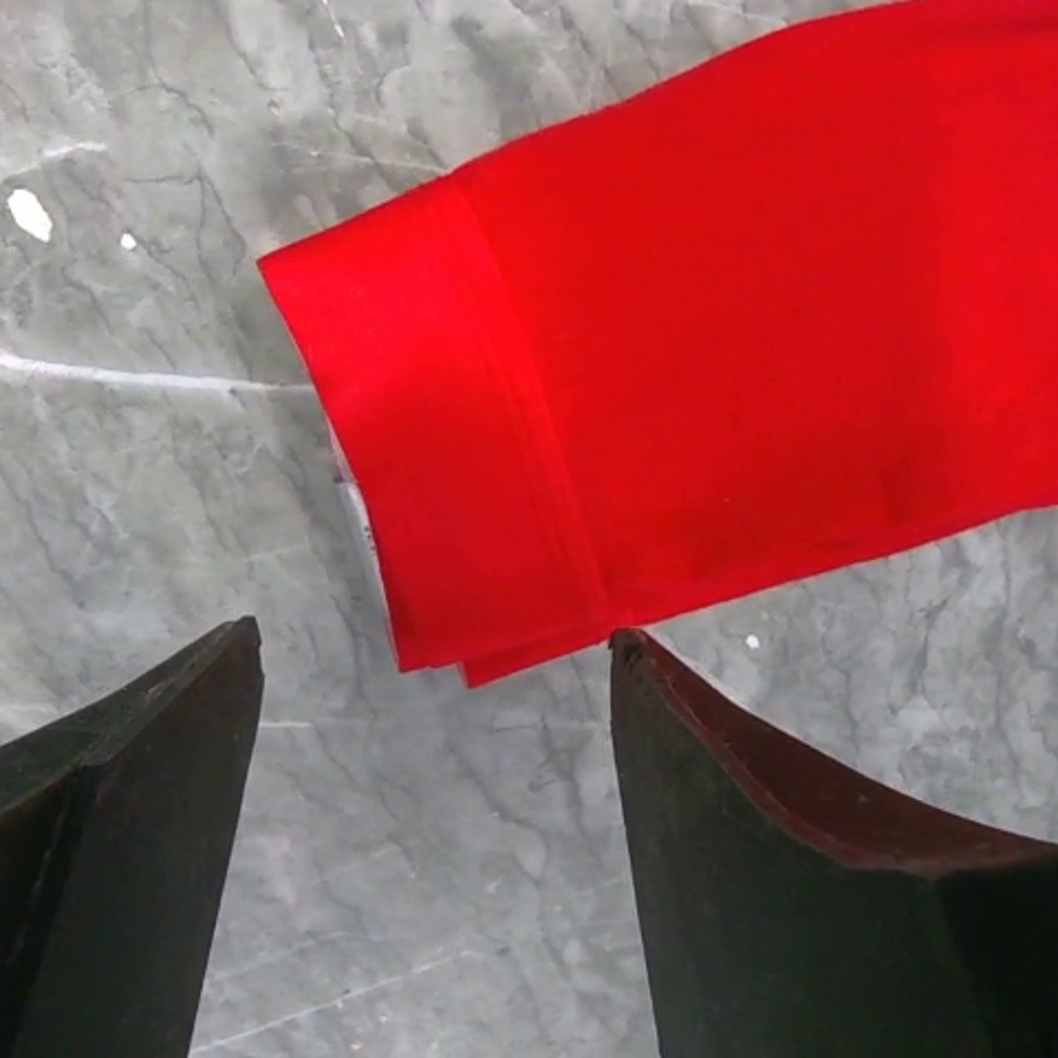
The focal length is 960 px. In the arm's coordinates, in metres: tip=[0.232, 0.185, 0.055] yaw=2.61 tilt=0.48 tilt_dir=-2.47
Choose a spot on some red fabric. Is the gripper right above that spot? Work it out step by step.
Red fabric: pixel (840, 307)
Going straight down, the gripper lands at: (408, 576)
Offset right in the picture ~ 0.077 m
Offset up in the picture ~ 0.044 m
Picture right, in the arm's axes = (cos(yaw), sin(yaw)) = (cos(2.61), sin(2.61)) = (-0.862, 0.507)
Picture up, in the arm's axes = (-sin(yaw), cos(yaw)) = (-0.507, -0.862)
Move = offset right * picture right + offset up * picture up = 0.077 * (-0.862, 0.507) + 0.044 * (-0.507, -0.862) = (-0.089, 0.001) m
New position = tip + move = (0.232, 0.185) + (-0.089, 0.001) = (0.143, 0.186) m
Length of the move = sqrt((-0.089)**2 + 0.001**2) = 0.089 m
Lined up (within 0.02 m)? 0.089 >= 0.02, so no
